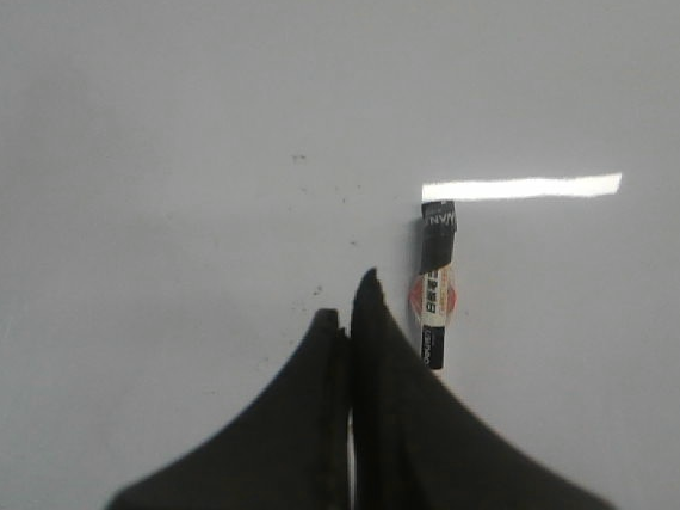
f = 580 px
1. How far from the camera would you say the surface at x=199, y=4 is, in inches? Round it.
around 15 in
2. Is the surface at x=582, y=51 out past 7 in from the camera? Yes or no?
yes
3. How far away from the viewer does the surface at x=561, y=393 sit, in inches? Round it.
around 16 in
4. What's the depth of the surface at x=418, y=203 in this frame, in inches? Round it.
around 15 in
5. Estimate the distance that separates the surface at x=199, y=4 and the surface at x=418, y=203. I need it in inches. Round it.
around 8 in
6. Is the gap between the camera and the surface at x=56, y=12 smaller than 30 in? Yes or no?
yes
